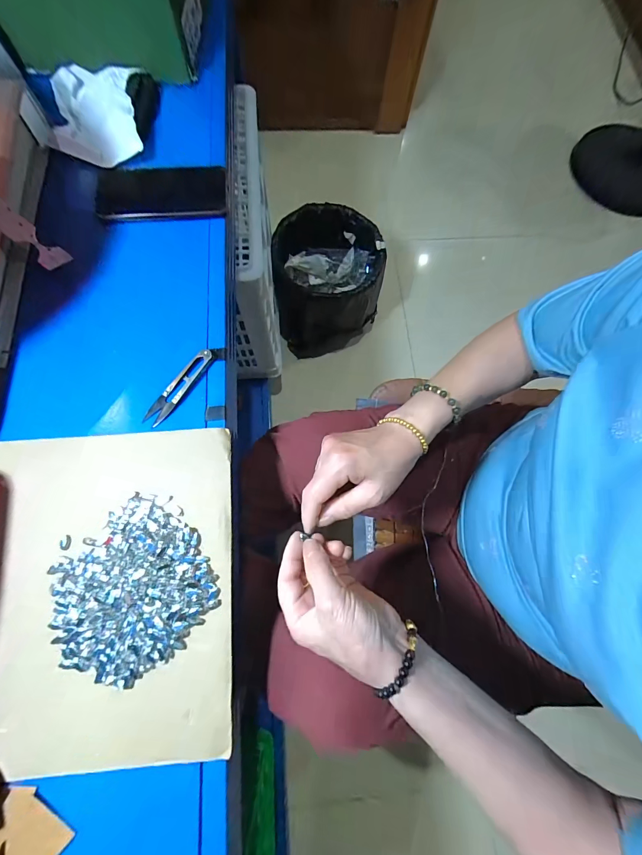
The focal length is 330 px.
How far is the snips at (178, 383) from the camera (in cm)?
36.6
